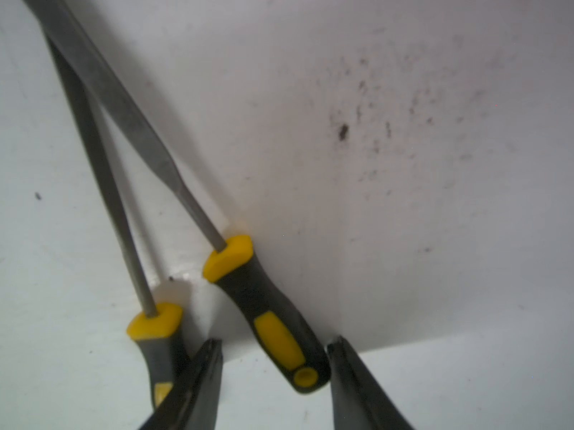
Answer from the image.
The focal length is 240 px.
Query: Q: fingertip offset to the thin file seen at column 156, row 335 in gripper frame (centimeters)?
Result: 3.8 to the left, 1.9 up and 0.9 back
Query: I'd like to know the vertical offset, gripper frame, from my fingers' line to the flat file seen at column 267, row 316. (Unit: centimeters)
Result: 2.3 up
